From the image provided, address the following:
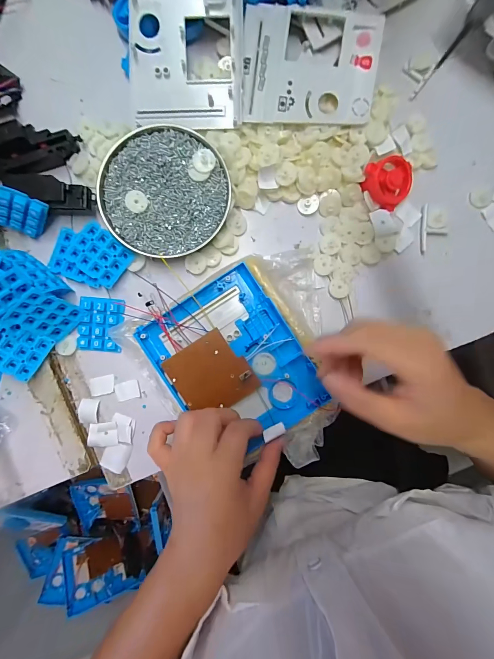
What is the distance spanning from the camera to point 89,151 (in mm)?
332

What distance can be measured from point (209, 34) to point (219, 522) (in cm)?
48.1

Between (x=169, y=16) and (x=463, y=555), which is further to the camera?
(x=169, y=16)

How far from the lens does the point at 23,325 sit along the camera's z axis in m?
0.311

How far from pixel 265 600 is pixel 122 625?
0.455ft

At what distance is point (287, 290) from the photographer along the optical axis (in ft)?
1.102

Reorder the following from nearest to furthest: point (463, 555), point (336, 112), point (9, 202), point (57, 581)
point (463, 555), point (9, 202), point (336, 112), point (57, 581)

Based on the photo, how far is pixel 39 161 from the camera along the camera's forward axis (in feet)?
1.060

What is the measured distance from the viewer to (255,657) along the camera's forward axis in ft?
0.706

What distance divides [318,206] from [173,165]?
164 mm

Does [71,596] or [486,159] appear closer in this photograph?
[486,159]

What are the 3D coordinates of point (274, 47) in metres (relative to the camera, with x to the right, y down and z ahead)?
(0.028, -0.295, 0.316)

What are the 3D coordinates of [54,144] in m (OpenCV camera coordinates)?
(-0.204, -0.196, 0.318)

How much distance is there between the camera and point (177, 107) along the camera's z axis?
324mm

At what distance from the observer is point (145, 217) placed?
0.328m

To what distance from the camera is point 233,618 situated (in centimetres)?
24.4

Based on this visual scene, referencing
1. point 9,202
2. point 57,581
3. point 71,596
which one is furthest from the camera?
point 57,581

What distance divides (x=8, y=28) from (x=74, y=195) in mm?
218

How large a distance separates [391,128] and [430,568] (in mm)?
406

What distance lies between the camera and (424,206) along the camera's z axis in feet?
1.139

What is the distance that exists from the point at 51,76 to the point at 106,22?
3.36 inches

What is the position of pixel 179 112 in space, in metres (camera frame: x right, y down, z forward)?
(-0.072, -0.232, 0.322)
